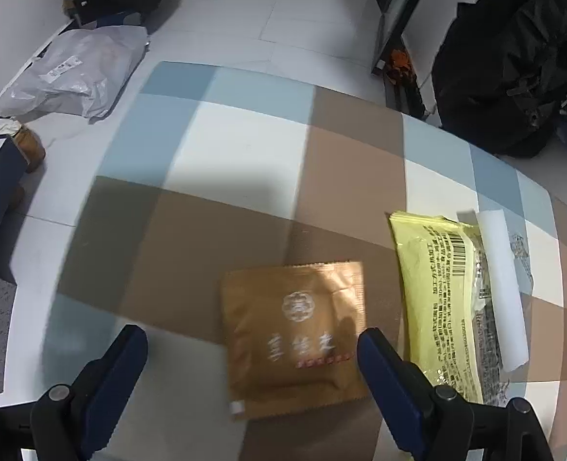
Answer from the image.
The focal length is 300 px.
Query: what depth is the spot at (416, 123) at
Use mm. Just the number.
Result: 190
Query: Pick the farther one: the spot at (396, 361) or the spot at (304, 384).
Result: spot at (304, 384)
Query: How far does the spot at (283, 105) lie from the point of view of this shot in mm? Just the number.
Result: 169
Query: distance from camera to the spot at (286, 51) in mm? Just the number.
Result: 877
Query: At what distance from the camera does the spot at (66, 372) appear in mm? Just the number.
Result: 93
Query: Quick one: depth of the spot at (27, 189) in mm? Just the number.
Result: 525
